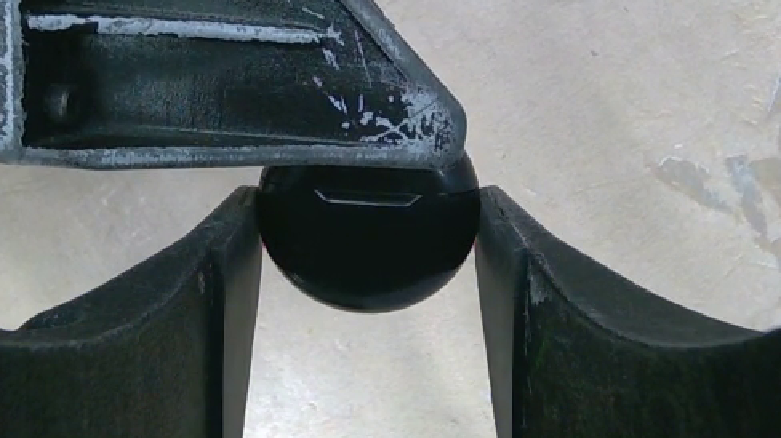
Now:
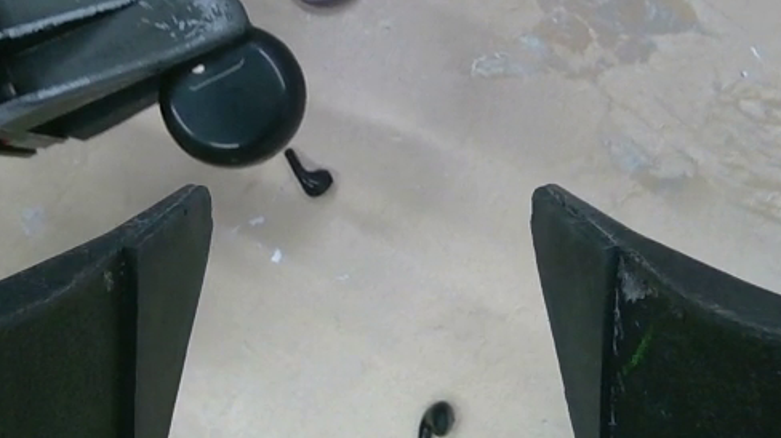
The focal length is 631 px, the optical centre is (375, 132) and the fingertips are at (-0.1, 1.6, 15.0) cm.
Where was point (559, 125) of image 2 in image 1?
[712, 288]
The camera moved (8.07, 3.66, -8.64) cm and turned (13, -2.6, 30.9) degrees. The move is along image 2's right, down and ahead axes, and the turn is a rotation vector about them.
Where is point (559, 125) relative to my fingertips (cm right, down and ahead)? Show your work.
Same point in image 1: (712, 288)
Lens distortion: small
Without the rotation = (712, 288) rotated by (-13, 2.6, -30.9) degrees = (841, 223)
Disparity in x = 841 - 559 = 282 px
Pixels from centre = 841 - 375 = 466 px
Depth = (focal length * move right - pixels from centre * move ahead) / disparity = (631 * 8.07 - 466 * (-8.64)) / 282 = (5092.17 - (-4026.24)) / 282 = 9118.41 / 282 = 32.3 cm
Right of the camera = (x - centre x) * depth / focal length = (559 - 375) * 32.3 / 631 = 9.4 cm
Down from the camera = (y - centre y) * depth / focal length = (125 - 132) * 32.3 / 631 = -0.4 cm
From the fingertips = (right, down, depth) - fingertips = (9.4, -0.4, 32.3) - (-0.1, 1.6, 15.0) = (9.5, -2.0, 17.3) cm
Between the fingers? no
